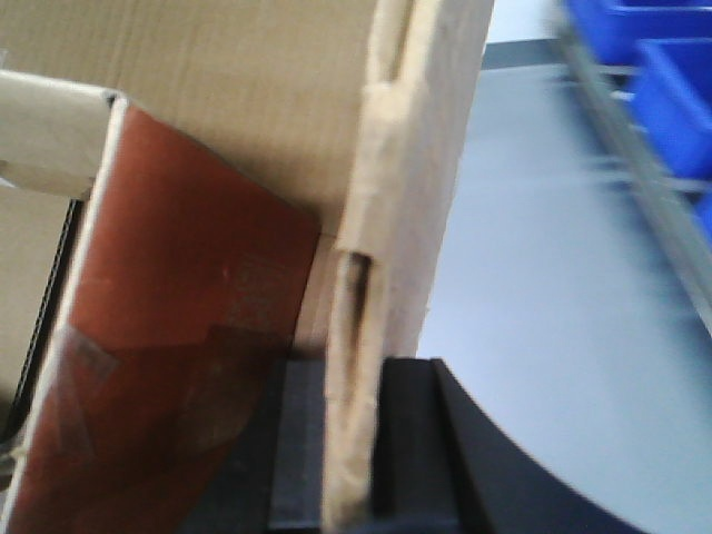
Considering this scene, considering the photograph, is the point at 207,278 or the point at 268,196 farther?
the point at 268,196

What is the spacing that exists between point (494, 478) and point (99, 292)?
95 millimetres

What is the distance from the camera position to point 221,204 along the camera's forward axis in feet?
0.56

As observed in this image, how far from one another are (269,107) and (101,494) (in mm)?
203

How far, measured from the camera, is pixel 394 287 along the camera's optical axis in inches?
3.54

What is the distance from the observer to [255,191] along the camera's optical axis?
0.19 m

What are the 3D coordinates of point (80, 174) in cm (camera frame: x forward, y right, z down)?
(19.4, -9.6, -2.6)

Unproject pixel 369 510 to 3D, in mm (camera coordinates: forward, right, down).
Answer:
(71, 2, 34)

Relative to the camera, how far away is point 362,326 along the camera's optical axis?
8.0cm

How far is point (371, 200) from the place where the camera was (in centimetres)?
7.5

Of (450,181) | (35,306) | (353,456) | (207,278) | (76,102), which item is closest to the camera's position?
(353,456)

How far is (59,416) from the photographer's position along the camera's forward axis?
119 millimetres

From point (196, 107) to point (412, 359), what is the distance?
240 millimetres

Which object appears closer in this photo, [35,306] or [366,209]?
[366,209]

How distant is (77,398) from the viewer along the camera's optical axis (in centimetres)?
12.3

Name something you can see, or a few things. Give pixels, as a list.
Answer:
- brown box [418,145]

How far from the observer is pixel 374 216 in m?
0.08

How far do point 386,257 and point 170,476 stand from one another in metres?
0.13
